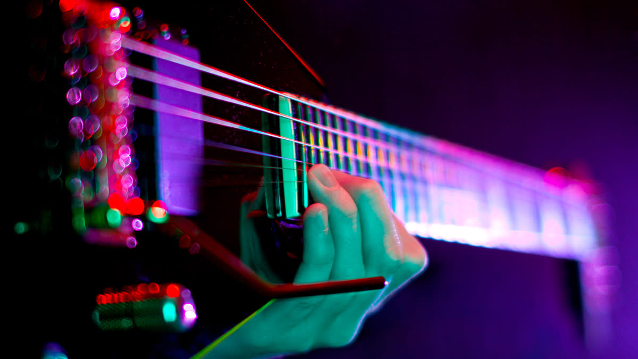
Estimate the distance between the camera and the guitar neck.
Looks like 37.2 cm.
